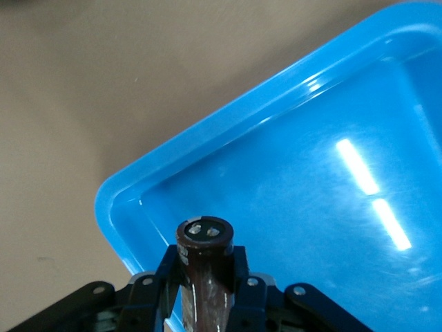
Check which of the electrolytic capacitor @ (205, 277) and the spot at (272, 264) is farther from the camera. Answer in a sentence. As for the electrolytic capacitor @ (205, 277) and the spot at (272, 264), the farther away is the spot at (272, 264).
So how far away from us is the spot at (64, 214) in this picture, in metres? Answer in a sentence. The estimated depth of the spot at (64, 214) from the camera is 0.250 metres.
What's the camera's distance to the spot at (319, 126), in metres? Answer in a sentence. The camera sees the spot at (319, 126) at a depth of 0.184 metres.
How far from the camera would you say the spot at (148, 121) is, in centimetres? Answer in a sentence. The spot at (148, 121) is at a depth of 20.8 centimetres.
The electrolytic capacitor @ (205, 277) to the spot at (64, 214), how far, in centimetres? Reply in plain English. Straight-line distance, the electrolytic capacitor @ (205, 277) to the spot at (64, 214): 18.5 centimetres.
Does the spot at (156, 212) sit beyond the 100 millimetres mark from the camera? Yep
